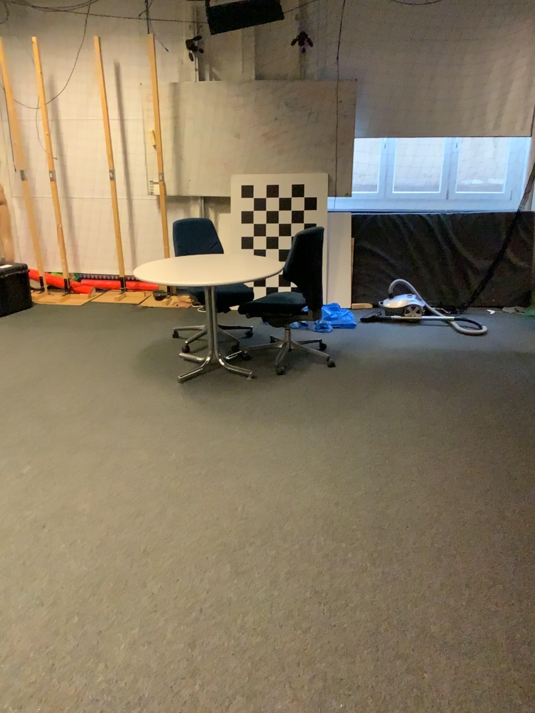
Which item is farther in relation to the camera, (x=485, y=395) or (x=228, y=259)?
(x=228, y=259)

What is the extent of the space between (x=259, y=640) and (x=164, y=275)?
2.46 metres

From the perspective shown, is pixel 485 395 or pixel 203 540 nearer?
pixel 203 540

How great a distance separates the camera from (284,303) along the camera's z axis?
169 inches

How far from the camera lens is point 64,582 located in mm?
2129

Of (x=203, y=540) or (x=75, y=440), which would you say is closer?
(x=203, y=540)

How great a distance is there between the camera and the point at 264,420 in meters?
3.38

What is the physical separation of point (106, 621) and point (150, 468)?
3.26 feet

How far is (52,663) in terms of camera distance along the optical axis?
1.81 meters

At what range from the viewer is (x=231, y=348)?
4.55 m

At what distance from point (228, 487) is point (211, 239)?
2.53 meters

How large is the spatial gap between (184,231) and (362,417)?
87.6 inches

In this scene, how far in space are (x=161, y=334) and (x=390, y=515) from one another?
2881mm

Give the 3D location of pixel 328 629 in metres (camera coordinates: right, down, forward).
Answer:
(0.20, 0.91, 1.92)

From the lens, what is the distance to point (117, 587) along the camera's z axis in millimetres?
2100

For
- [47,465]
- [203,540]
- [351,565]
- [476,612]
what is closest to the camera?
[476,612]

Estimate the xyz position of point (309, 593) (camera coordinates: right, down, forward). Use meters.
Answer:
(0.15, 0.86, 2.07)

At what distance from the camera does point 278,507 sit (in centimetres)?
258

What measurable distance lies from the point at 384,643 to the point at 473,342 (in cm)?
323

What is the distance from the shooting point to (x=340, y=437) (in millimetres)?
3189

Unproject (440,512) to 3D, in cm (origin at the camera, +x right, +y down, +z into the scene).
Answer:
(74, 70, 253)

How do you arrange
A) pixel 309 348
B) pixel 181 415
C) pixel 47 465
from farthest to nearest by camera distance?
pixel 309 348 → pixel 181 415 → pixel 47 465

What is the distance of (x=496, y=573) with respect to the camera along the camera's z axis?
2.16 m
